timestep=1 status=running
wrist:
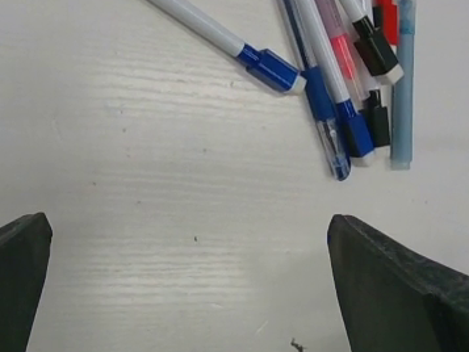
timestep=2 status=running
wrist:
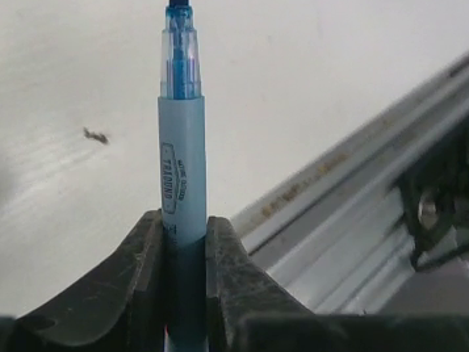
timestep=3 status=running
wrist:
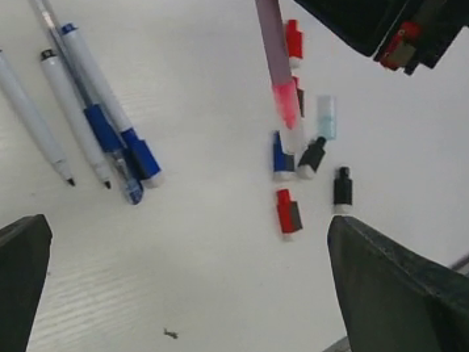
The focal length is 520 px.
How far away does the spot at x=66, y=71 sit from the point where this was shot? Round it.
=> I'd say 12 inches.
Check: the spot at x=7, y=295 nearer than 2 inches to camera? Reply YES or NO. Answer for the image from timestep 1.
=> NO
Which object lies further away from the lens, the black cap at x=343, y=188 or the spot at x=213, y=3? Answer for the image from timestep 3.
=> The black cap at x=343, y=188 is further.
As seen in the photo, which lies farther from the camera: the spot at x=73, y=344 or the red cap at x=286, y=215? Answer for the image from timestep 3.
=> Looks like the red cap at x=286, y=215.
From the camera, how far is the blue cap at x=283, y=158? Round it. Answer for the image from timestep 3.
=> It's about 16 inches away.
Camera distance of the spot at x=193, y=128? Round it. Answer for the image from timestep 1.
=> About 10 inches.
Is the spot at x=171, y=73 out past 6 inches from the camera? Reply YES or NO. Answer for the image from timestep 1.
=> YES
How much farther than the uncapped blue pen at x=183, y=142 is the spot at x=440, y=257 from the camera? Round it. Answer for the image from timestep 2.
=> The gap is 12 inches.
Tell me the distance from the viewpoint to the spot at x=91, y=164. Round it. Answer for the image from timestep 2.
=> Somewhere near 8 inches.
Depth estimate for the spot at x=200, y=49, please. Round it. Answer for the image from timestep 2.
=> Depth: 10 inches.
